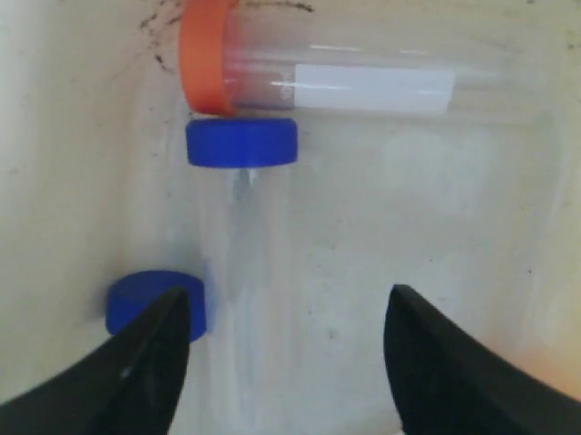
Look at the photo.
Input: Tell me the distance from the viewpoint to point (289, 403). Round it.
Output: 7 inches.
Input: Find a blue-capped tube. Give the pixel, then the depth in inches.
Output: (243, 210), 6 inches
